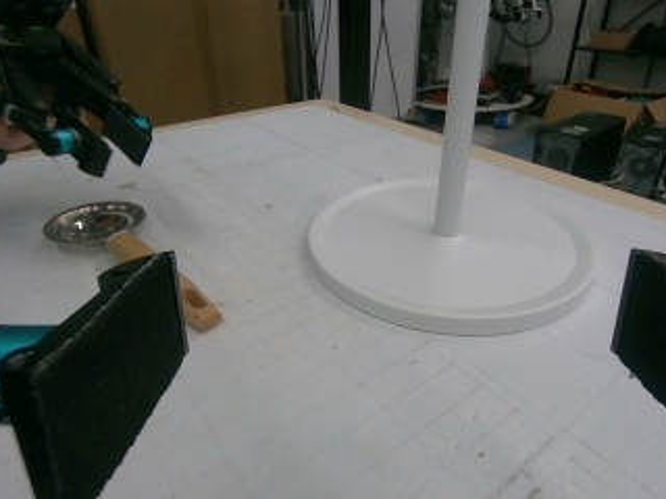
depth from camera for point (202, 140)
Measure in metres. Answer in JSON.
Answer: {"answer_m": 0.59}
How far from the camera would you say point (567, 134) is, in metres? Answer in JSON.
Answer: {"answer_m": 1.58}
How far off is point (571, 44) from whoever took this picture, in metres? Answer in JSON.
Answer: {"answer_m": 3.15}
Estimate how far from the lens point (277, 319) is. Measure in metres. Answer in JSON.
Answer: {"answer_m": 0.27}
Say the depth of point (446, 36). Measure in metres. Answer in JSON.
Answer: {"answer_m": 3.02}
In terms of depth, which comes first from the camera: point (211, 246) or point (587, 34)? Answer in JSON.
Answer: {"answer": "point (211, 246)"}
